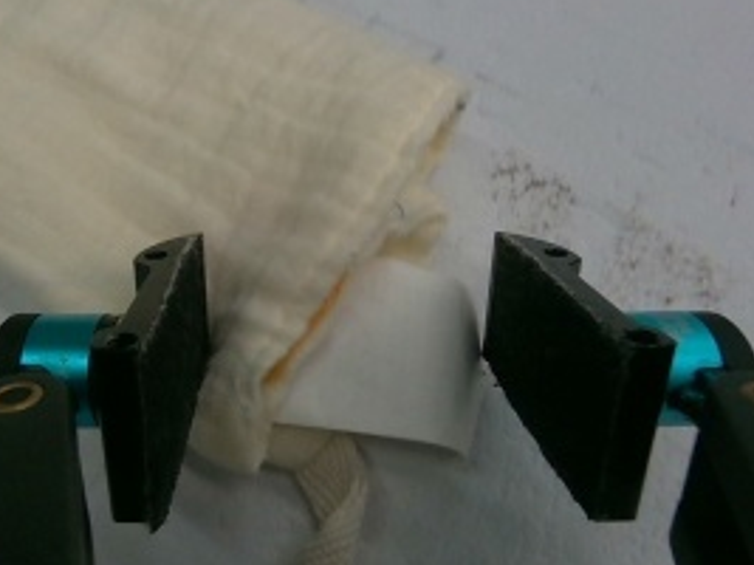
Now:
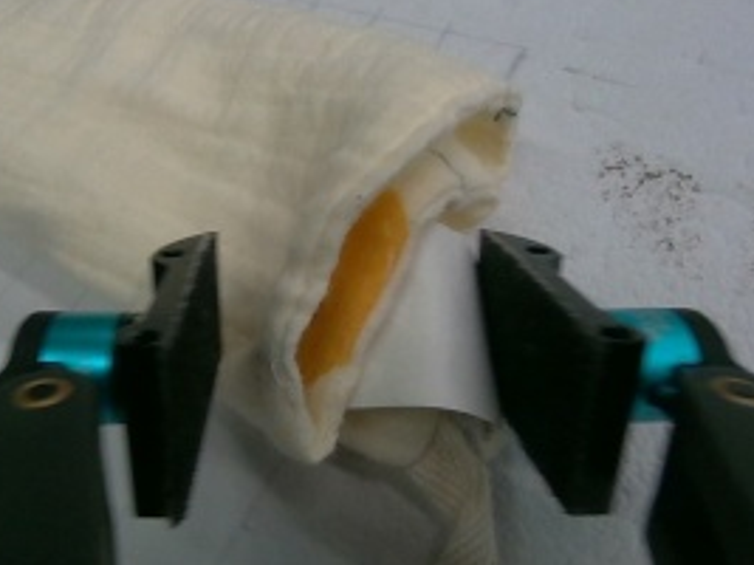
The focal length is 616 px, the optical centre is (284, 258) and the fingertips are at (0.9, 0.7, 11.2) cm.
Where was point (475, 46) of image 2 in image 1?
[398, 40]
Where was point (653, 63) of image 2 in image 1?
[553, 84]
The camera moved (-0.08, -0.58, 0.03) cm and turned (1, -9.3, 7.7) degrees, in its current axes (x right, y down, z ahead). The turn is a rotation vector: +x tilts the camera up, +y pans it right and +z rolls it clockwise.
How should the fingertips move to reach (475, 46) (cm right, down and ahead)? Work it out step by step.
Match in image 1: (398, 40)
Lens distortion: small
Corrected for the turn = (398, 40) rotated by (-1, 9.3, -7.7) degrees = (473, 23)
Shift in y = 23 − 46 = -23 px
Pixels from centre = 23 − 258 = -235 px
Depth = (focal length × move down − pixels from centre × move ahead) / shift = (616 × (-0.58) − (-235) × 0.03) / (-23) = (-357.28 − (-7.05)) / (-23) = -350.23 / (-23) = 15.2 cm
Right of the camera = (x − centre x) × depth / focal length = (475 − 284) × 15.2 / 616 = 4.7 cm
Down from the camera = (y − centre y) × depth / focal length = (46 − 258) × 15.2 / 616 = -5.2 cm
Offset = (right, down, depth) − fingertips = (4.7, -5.2, 15.2) − (0.9, 0.7, 11.2) = (3.8, -5.9, 4.0) cm
Would closing now pinch that exact spot? no
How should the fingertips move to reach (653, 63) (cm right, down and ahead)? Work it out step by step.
Match in image 1: (553, 84)
Lens distortion: small
Corrected for the turn = (553, 84) rotated by (-1, 9.3, -7.7) degrees = (652, 37)
Shift in y = 37 − 63 = -26 px
Pixels from centre = 37 − 258 = -221 px
Depth = (focal length × move down − pixels from centre × move ahead) / shift = (616 × (-0.58) − (-221) × 0.03) / (-26) = (-357.28 − (-6.63)) / (-26) = -350.65 / (-26) = 13.5 cm
Right of the camera = (x − centre x) × depth / focal length = (653 − 284) × 13.5 / 616 = 8.1 cm
Down from the camera = (y − centre y) × depth / focal length = (63 − 258) × 13.5 / 616 = -4.3 cm
Offset = (right, down, depth) − fingertips = (8.1, -4.3, 13.5) − (0.9, 0.7, 11.2) = (7.2, -5.0, 2.3) cm
Would closing now pinch that exact spot? no
